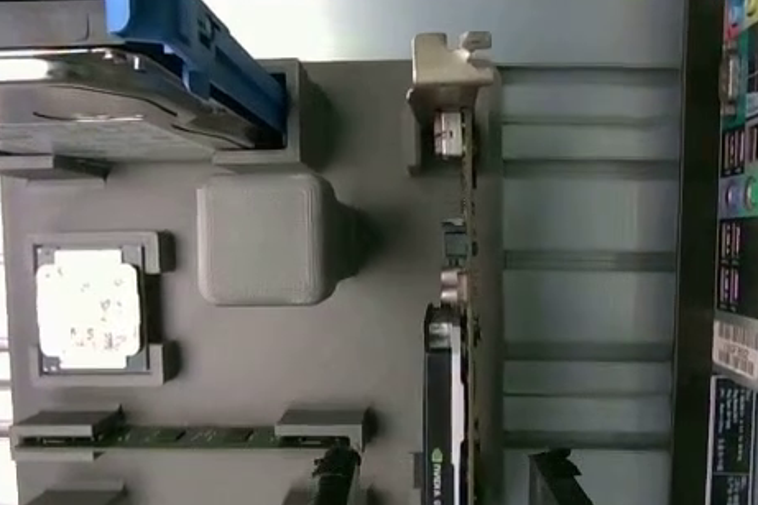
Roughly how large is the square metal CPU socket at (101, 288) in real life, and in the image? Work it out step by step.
True size: about 6.4 cm
Edge pixels: (101, 232), (101, 384)
Apparent size = 384 - 232 = 152 px
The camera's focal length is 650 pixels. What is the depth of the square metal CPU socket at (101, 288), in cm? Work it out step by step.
Distance = focal length * true size / apparent size = 650 * 6.4 / 152 = 27.4 cm
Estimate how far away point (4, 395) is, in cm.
29.5
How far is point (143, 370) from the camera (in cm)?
27.5
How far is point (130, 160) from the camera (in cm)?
26.8
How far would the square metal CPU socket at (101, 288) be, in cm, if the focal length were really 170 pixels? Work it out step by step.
Distance = focal length * true size / apparent size = 170 * 6.4 / 152 = 7.2 cm
